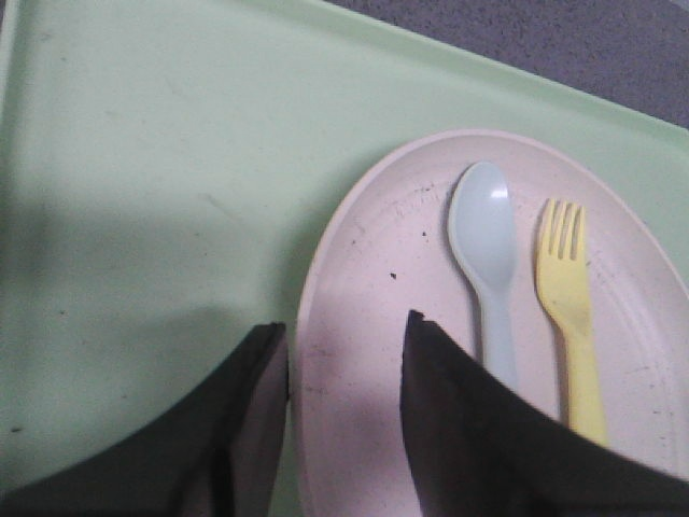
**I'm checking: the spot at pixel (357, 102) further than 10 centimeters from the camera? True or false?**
true

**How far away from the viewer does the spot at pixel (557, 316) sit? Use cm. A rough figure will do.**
22 centimeters

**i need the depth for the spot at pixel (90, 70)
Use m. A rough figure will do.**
0.16 meters

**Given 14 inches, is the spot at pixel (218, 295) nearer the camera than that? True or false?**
true

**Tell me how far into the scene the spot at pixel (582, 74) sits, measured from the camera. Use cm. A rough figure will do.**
32 centimeters

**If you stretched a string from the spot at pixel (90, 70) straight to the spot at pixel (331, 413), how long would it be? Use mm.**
127 millimeters

